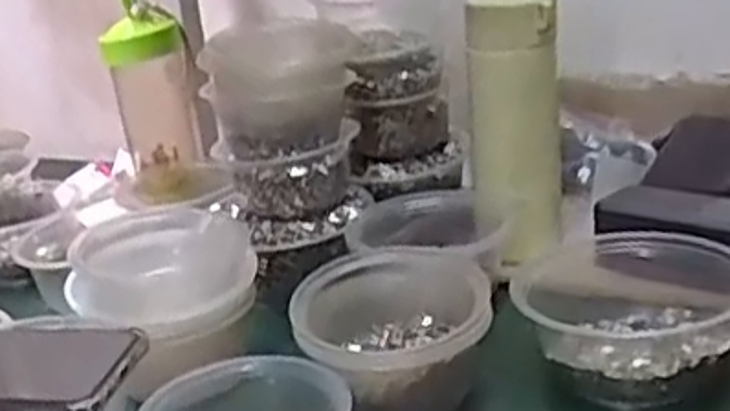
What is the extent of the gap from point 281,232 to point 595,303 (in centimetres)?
22.1

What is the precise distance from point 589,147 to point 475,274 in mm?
295

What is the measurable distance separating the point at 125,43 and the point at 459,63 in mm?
286

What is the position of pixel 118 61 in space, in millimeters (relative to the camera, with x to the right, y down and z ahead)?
(-217, -127, 911)

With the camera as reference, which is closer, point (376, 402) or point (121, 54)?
point (376, 402)

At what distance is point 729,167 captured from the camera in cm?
75.4

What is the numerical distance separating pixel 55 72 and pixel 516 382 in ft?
2.714

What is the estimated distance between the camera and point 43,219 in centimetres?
90.1

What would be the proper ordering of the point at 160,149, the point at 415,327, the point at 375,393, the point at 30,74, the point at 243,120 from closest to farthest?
1. the point at 375,393
2. the point at 415,327
3. the point at 243,120
4. the point at 160,149
5. the point at 30,74

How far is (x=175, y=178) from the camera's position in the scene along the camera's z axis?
98.8 cm

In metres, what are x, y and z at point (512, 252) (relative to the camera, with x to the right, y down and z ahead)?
(0.109, 0.035, 0.782)

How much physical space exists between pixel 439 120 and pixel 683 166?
0.192 meters

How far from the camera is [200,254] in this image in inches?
27.05

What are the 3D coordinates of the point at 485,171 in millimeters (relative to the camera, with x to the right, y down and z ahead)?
(83, -23, 742)

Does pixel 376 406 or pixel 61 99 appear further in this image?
pixel 61 99

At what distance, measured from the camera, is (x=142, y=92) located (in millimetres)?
939

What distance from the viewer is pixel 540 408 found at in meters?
0.641

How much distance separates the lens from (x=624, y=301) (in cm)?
70.4

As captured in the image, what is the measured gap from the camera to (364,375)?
0.571m

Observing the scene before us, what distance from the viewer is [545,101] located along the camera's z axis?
0.769m

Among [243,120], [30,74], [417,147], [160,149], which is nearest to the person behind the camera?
[243,120]

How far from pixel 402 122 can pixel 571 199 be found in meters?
0.159

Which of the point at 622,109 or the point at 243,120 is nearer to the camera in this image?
the point at 243,120
